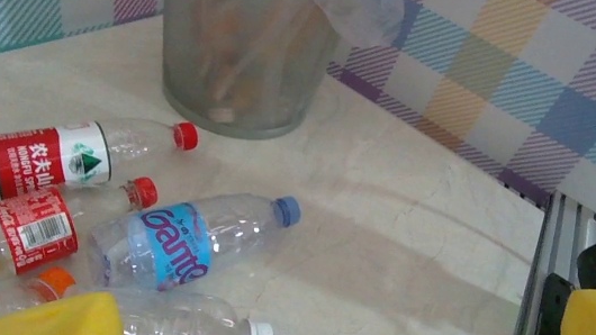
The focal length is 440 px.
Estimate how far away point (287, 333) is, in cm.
40.7
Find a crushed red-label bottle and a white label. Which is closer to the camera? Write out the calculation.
Crushed red-label bottle: pixel (35, 220), depth: about 34.4 cm
White label: pixel (82, 146), depth: about 41.5 cm
Comparison: 34.4 < 41.5
Answer: crushed red-label bottle
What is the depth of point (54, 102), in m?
0.525
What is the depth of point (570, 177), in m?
0.734
